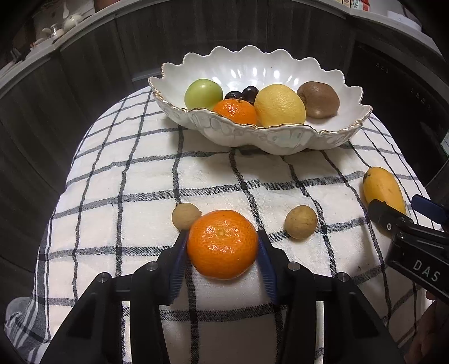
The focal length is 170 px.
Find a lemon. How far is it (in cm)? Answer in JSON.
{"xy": [278, 105], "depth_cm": 14.8}
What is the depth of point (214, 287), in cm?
10.8
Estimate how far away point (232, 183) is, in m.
0.157
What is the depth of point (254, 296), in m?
0.103
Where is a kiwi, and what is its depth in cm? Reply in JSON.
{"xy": [320, 99], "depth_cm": 16.9}
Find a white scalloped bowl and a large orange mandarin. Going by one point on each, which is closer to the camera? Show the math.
White scalloped bowl: at (245, 67), depth ≈ 26.5 cm
Large orange mandarin: at (222, 243), depth ≈ 9.3 cm
Depths: 9.3 < 26.5
Answer: large orange mandarin
